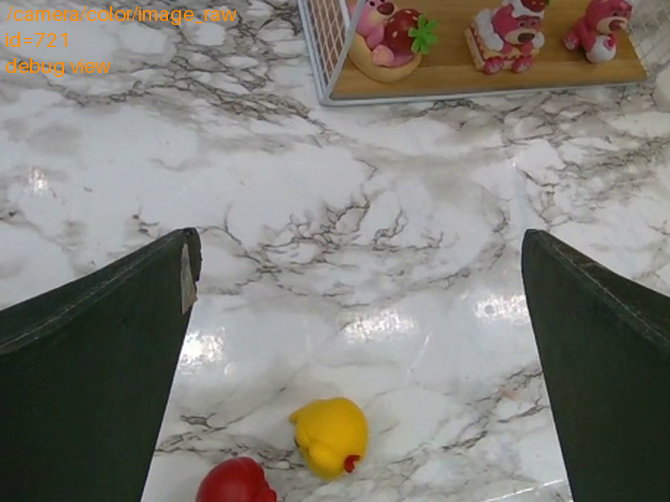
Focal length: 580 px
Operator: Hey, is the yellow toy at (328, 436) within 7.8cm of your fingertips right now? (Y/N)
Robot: N
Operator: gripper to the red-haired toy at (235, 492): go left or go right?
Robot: left
